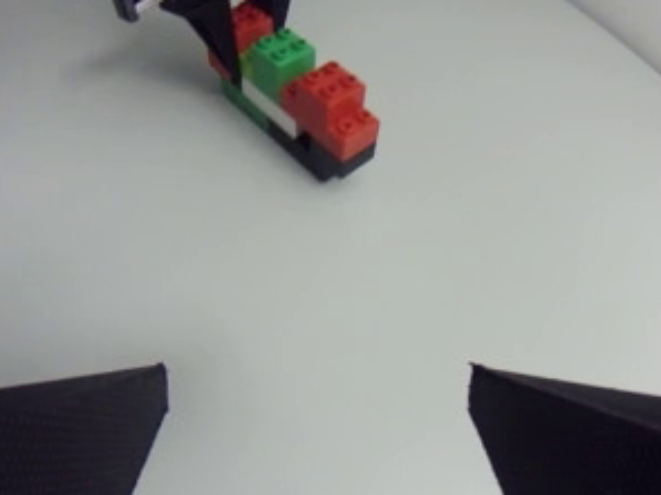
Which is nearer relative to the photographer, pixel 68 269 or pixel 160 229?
pixel 68 269

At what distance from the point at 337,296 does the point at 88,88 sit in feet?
0.922

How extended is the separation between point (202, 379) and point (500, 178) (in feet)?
0.920

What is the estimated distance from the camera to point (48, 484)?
0.063 metres

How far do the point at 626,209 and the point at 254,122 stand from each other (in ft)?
1.103

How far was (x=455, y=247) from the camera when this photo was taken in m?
0.349

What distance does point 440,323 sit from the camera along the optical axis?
1.022ft

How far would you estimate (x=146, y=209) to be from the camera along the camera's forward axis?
325 millimetres

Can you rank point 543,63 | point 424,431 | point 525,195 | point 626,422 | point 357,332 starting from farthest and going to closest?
1. point 543,63
2. point 525,195
3. point 357,332
4. point 424,431
5. point 626,422

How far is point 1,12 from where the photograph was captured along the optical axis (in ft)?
1.478

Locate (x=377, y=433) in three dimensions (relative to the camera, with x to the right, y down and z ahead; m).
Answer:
(0.026, 0.101, 0.264)

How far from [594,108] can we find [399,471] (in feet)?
1.484

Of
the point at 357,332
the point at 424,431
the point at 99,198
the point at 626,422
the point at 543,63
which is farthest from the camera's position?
the point at 543,63

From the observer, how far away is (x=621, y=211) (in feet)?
1.336

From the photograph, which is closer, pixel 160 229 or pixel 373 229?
pixel 160 229

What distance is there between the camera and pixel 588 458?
0.219 ft

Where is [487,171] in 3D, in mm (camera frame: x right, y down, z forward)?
(129, -62, 402)

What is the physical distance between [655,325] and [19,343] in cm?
44.4

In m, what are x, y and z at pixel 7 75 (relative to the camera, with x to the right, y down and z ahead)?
(-0.300, -0.161, 0.387)

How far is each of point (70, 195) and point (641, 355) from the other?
0.426 meters

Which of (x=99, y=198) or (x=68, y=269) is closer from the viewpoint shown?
(x=68, y=269)

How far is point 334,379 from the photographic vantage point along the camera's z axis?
27.9 cm

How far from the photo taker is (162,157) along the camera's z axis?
355 mm
